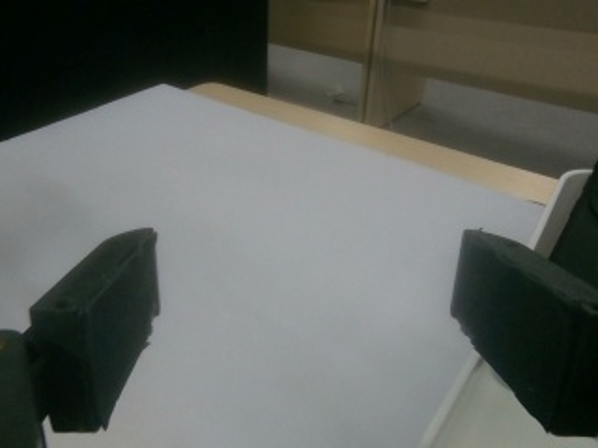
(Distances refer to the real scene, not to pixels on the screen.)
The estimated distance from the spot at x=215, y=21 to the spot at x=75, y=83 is 463 millimetres.
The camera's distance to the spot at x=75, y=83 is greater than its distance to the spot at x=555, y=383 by 784 millimetres.
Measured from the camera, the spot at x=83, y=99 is 881 millimetres away.
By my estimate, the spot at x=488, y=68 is 1531 millimetres from the camera.
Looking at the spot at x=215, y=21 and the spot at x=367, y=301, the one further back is the spot at x=215, y=21.
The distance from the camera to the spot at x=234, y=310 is 282 millimetres.
